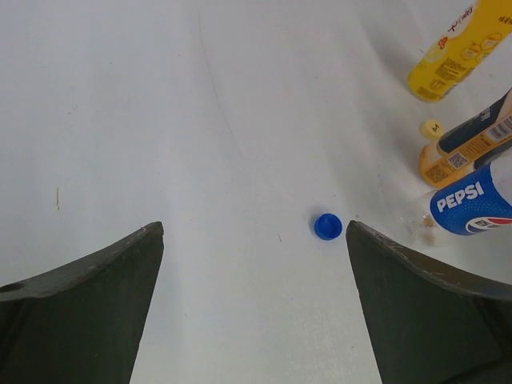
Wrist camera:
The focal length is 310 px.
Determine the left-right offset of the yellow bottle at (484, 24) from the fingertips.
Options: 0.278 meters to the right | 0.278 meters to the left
0.278 meters to the right
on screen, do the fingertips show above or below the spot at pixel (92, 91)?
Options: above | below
below
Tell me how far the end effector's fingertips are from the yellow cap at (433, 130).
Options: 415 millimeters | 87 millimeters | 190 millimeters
415 millimeters
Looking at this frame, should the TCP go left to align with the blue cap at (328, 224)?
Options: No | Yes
No
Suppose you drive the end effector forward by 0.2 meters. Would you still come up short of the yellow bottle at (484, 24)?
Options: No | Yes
Yes
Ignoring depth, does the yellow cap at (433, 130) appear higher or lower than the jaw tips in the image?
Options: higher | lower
higher
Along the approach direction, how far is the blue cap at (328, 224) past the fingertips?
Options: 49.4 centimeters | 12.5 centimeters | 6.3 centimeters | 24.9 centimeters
12.5 centimeters
